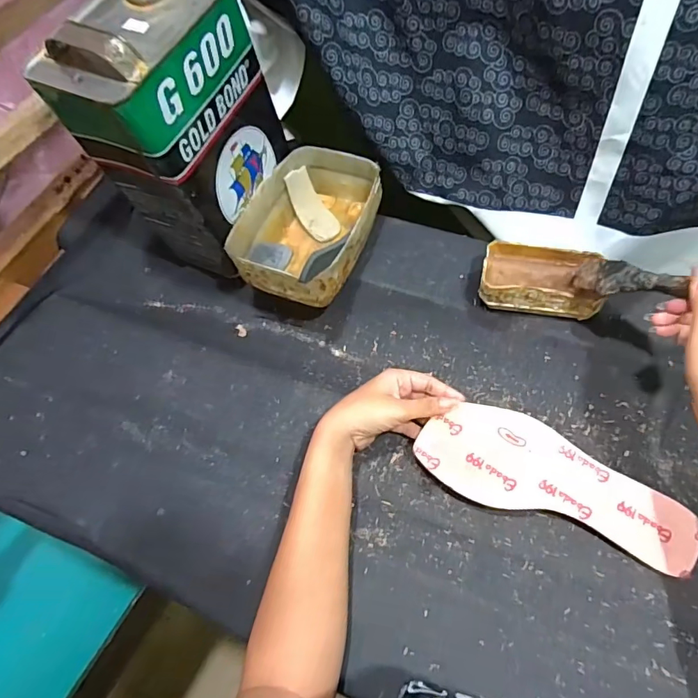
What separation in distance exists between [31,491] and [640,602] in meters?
0.57

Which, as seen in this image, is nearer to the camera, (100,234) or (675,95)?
(675,95)

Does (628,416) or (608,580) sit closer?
(608,580)

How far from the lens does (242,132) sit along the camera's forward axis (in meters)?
0.50

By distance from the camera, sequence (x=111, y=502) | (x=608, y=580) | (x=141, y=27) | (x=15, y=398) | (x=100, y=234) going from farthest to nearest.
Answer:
(x=100, y=234)
(x=15, y=398)
(x=111, y=502)
(x=141, y=27)
(x=608, y=580)

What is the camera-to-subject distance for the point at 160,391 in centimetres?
51.9

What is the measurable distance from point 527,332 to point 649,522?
21.3 cm

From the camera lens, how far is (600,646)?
345 millimetres

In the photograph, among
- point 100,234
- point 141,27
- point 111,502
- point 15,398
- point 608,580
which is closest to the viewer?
point 608,580

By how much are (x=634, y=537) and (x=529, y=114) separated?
0.47 meters

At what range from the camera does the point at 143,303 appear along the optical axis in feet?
2.02

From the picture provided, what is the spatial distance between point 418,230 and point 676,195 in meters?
0.30

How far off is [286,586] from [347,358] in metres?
0.25

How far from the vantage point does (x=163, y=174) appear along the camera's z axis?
0.44 meters

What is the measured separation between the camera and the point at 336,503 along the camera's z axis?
0.39m

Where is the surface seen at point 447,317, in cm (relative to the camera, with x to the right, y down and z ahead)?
(11.3, -3.5, 51.6)

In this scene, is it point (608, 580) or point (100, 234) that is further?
point (100, 234)

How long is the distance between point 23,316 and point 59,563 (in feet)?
1.17

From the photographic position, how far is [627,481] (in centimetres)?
38.0

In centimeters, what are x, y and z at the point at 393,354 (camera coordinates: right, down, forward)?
(5.4, 0.6, 53.3)

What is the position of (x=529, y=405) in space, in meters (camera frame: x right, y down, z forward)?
(0.193, 0.060, 0.476)

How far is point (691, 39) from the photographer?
397mm

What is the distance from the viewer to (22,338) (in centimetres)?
58.2
